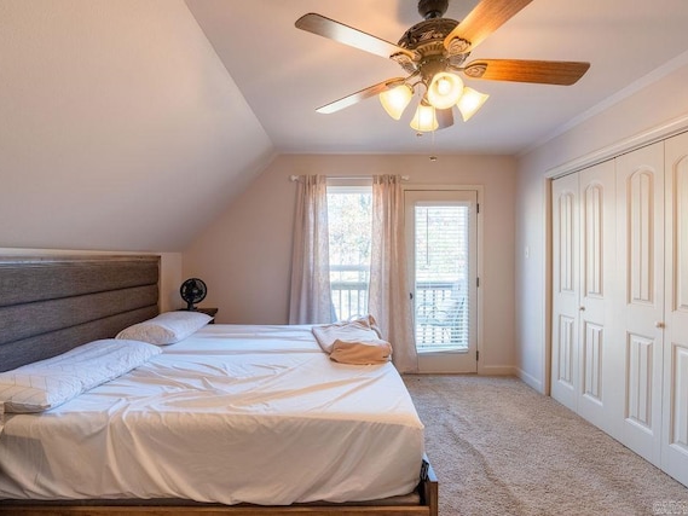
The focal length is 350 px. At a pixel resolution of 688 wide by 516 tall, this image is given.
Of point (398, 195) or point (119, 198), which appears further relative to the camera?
point (398, 195)

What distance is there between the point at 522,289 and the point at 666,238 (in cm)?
166

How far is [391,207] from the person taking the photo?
3734 mm

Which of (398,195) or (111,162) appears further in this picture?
(398,195)

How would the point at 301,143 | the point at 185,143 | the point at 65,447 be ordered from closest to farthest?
the point at 65,447 → the point at 185,143 → the point at 301,143

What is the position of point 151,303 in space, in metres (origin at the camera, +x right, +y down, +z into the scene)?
(-1.81, 0.43, 3.25)

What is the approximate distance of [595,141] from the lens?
8.87ft

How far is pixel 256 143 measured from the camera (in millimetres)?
3162

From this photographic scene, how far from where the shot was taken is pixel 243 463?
1440 mm

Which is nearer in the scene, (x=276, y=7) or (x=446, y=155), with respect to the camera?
(x=276, y=7)

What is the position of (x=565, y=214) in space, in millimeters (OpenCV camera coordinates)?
(2008, -395, 3160)

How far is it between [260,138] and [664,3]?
2.71m

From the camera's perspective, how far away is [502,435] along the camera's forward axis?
2.58 m

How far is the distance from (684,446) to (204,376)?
9.22ft

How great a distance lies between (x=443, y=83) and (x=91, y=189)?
1.92m

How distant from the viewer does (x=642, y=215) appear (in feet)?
7.66

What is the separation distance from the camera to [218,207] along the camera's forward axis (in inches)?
141

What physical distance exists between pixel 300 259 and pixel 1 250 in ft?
7.67

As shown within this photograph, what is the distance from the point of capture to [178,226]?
321 cm

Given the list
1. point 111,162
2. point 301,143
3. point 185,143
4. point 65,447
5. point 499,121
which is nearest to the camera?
point 65,447

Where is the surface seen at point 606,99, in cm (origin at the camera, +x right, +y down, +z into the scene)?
(190, -115, 252)

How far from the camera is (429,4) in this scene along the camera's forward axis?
148 cm

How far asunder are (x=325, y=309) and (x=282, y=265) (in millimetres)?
698
